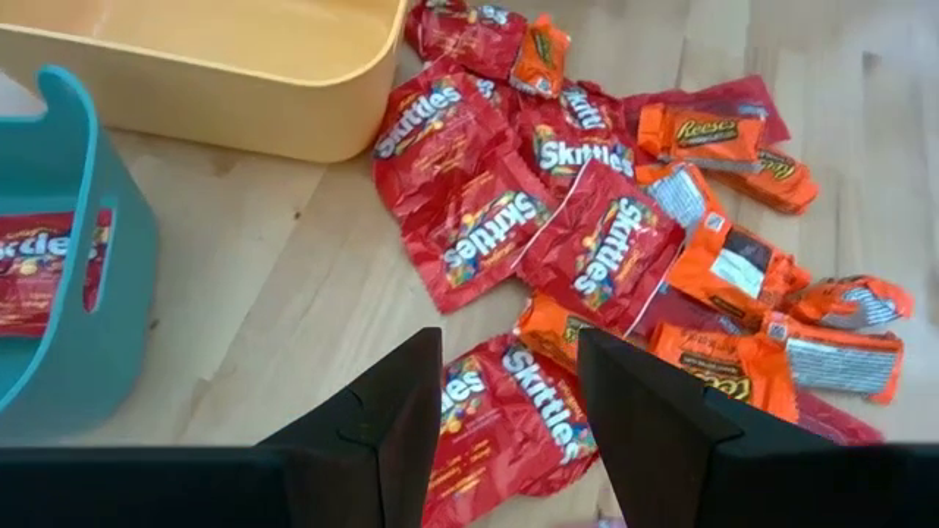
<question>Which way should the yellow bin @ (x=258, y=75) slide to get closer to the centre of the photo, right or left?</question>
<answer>Right</answer>
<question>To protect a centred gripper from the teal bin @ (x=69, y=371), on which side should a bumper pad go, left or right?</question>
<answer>Left</answer>
